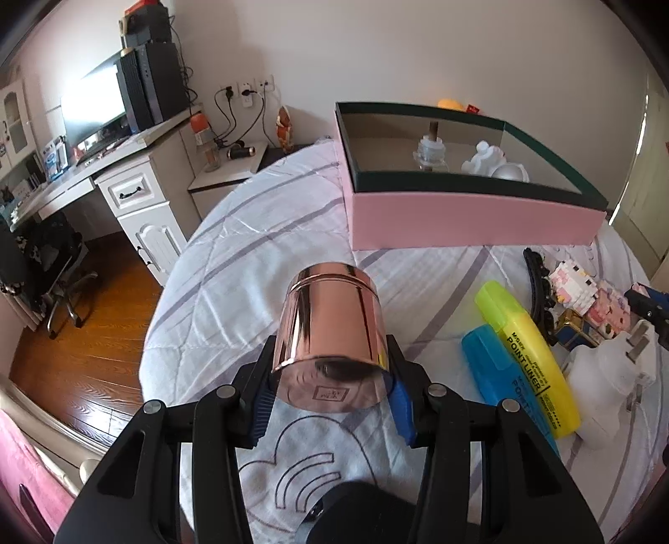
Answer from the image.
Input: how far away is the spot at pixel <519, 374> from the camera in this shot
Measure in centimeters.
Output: The camera is 9.4 centimeters from the spot at pixel <519, 374>.
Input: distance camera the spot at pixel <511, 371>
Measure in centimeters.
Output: 9.5 centimeters, roughly.
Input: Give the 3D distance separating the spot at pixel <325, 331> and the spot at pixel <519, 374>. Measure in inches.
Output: That's roughly 3.9 inches.
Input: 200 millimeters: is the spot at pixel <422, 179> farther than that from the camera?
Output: nope
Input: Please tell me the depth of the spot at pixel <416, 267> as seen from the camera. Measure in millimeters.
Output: Maybe 163 millimeters.
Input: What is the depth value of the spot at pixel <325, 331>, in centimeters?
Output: Around 8.7 centimeters.
